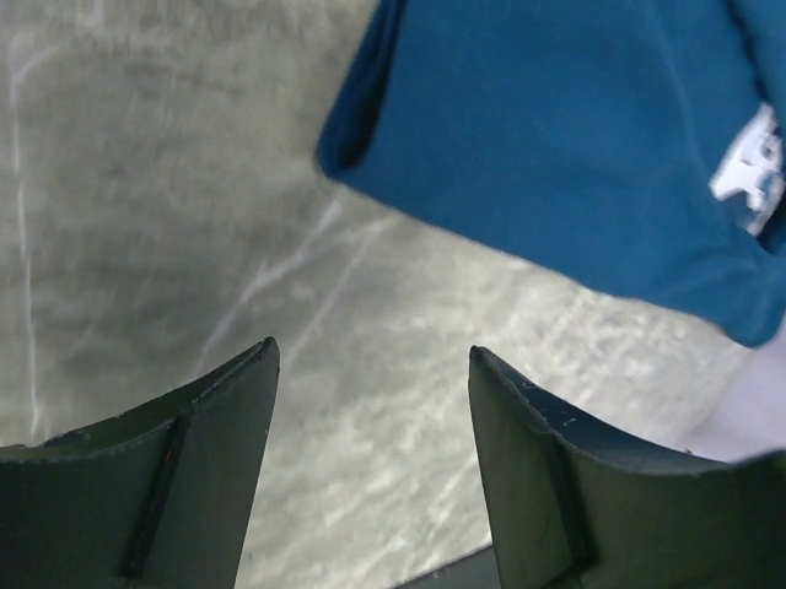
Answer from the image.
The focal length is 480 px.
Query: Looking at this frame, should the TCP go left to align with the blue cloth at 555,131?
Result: no
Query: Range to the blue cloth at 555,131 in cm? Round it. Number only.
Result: 18
